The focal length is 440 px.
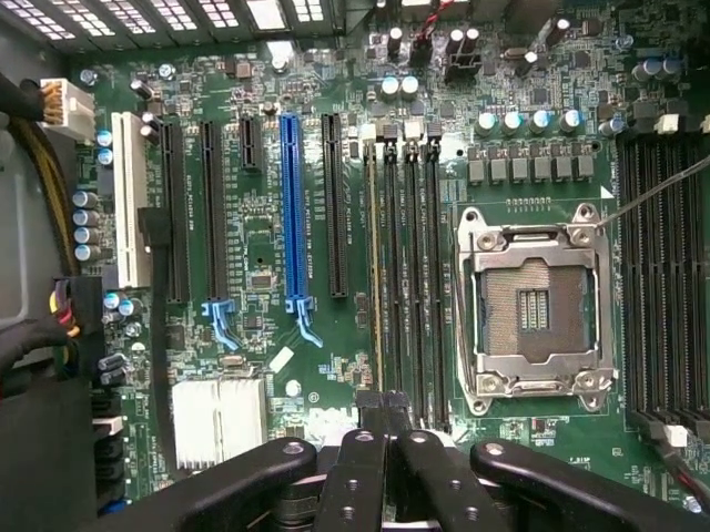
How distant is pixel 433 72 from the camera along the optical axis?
0.717 ft

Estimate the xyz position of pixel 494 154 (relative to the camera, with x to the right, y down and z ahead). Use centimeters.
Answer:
(6.9, -5.8, 21.6)

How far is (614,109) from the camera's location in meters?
0.214

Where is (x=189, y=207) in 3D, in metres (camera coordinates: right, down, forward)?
(-0.085, -0.033, 0.224)

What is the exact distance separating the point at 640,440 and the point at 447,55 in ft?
0.706

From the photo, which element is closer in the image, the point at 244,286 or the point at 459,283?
the point at 459,283

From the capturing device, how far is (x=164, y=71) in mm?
223

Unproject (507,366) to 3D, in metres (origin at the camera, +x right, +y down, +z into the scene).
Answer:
(0.075, 0.047, 0.214)

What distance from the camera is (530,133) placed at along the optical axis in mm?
216

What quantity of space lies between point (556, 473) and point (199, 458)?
0.179 meters

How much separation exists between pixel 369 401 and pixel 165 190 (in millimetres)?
148

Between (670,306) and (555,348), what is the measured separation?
5.9 cm

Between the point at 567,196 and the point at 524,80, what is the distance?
0.204 feet

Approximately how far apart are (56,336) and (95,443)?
7.9 centimetres

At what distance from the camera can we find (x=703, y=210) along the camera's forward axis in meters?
0.213

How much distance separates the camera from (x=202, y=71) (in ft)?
0.735

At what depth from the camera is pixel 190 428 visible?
0.701 feet

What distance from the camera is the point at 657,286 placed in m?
0.211

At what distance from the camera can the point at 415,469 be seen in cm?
9.3
